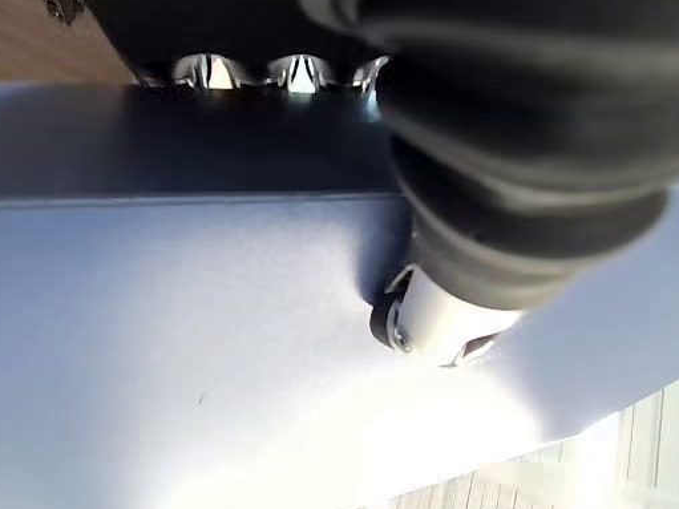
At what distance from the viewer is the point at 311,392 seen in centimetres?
12.1

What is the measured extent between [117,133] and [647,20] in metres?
0.09

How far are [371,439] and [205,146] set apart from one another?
136 millimetres

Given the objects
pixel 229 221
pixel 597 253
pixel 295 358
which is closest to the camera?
pixel 597 253

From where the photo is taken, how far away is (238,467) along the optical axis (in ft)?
0.50

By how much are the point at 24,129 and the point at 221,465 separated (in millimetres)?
128

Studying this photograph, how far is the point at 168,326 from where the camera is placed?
0.08 meters

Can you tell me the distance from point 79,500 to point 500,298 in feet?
0.56

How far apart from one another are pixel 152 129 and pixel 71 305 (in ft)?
0.13

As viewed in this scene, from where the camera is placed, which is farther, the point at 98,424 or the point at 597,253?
the point at 98,424

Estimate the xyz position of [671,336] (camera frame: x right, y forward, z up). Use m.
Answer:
(0.148, 0.186, -0.037)

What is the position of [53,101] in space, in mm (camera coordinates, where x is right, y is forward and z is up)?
(-58, 80, 31)

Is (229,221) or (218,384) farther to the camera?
(218,384)

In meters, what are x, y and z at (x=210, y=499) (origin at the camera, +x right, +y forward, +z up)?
(-0.058, 0.178, -0.110)

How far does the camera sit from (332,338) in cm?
10.2

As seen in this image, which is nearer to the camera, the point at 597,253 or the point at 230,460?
the point at 597,253

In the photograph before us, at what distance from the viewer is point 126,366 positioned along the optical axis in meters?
0.09

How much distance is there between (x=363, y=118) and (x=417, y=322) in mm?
49

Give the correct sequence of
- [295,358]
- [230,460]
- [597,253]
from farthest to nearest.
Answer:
[230,460]
[295,358]
[597,253]

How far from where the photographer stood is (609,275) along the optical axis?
136 mm

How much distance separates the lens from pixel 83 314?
71mm

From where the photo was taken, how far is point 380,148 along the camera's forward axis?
3.51 inches

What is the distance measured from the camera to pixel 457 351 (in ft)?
0.29
